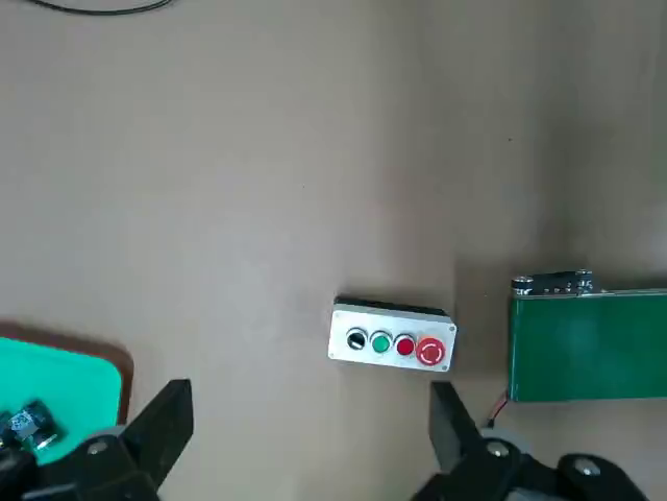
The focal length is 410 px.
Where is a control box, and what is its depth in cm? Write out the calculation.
Location: (376, 333)
Edge pixels: (331, 327), (453, 342)
Size in the image = sqrt((453 - 331)^2 + (342 - 327)^2) = 123 px
Physical size: about 16.9 cm
Distance from the camera = focal length * physical size / size in the image = 410 * 16.9 / 123 = 56.3 cm
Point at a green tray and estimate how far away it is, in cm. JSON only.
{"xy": [79, 386], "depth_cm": 63.4}
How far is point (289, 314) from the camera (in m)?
0.62
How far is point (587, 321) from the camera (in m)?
0.55
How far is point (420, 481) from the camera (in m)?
0.67
